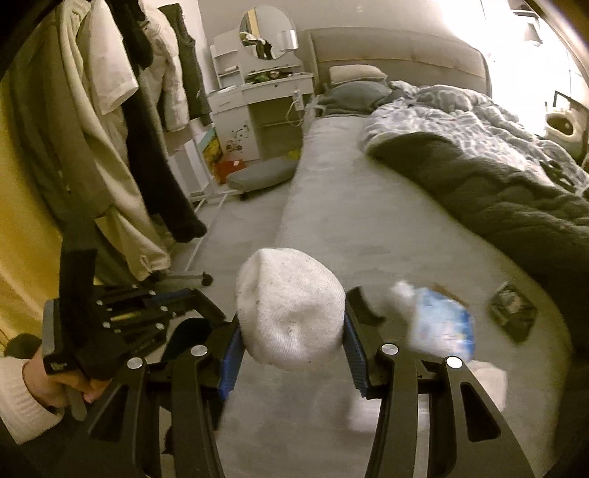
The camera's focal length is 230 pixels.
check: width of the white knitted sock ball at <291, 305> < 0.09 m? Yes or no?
Yes.
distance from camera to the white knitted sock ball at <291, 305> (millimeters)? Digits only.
100
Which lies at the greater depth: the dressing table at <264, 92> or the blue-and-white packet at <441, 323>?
dressing table
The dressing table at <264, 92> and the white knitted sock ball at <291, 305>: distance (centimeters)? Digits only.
159.6
